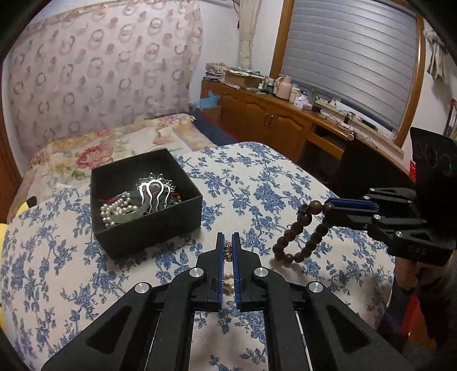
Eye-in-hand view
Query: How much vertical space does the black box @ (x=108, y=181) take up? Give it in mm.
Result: 56
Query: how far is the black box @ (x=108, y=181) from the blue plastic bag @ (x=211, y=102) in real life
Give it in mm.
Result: 1804
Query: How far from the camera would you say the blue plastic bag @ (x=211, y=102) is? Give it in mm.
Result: 1732
